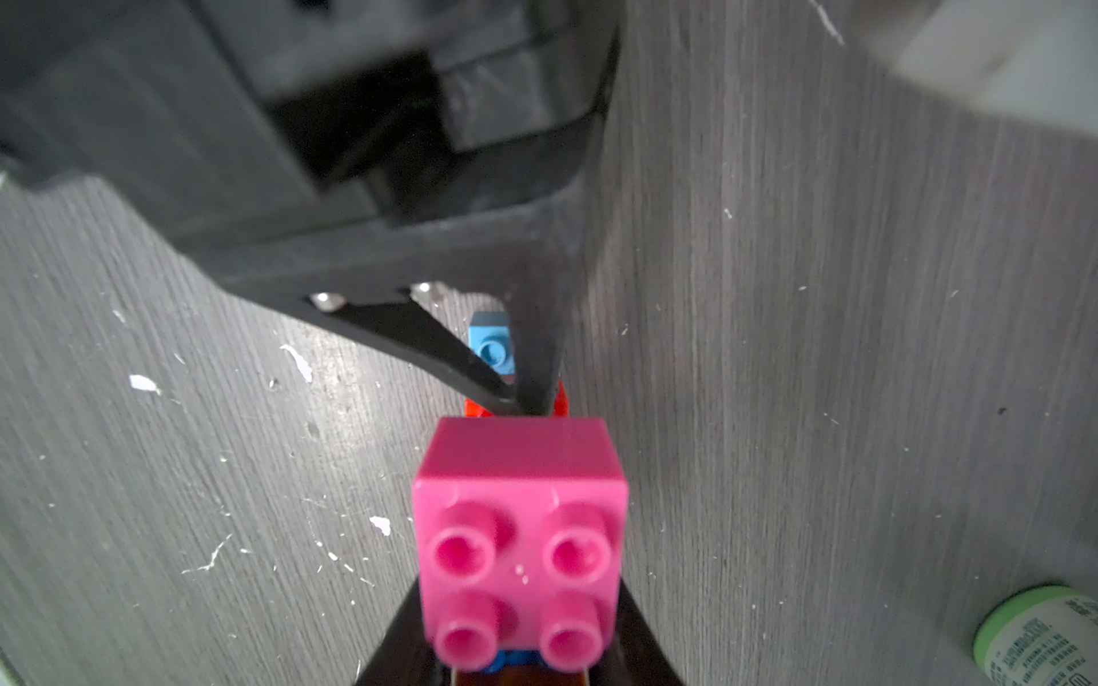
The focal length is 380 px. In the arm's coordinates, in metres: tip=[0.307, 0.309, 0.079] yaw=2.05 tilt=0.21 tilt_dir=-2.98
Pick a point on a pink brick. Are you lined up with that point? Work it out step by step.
Pink brick: at (520, 491)
Going straight down, the gripper lands at: (526, 431)
Gap right in the image: about -0.003 m
Gap up in the image: about 0.039 m (measured parallel to the ground, though from here the point appears below the landing spot)
Image right, in the arm's axes = (cos(yaw), sin(yaw)) = (cos(2.05), sin(2.05)) = (-0.461, 0.887)
Image up, in the arm's axes = (-sin(yaw), cos(yaw)) = (-0.887, -0.461)
Move = gap right * image right + gap up * image up = -0.003 * (-0.461, 0.887) + 0.039 * (-0.887, -0.461) = (-0.033, -0.021) m
Goal = tip + move = (0.307, 0.309) + (-0.033, -0.021) = (0.274, 0.288) m
Distance to move = sqrt((-0.033)^2 + (-0.021)^2) = 0.039 m
Lined up (within 0.02 m)? 0.039 >= 0.02, so no
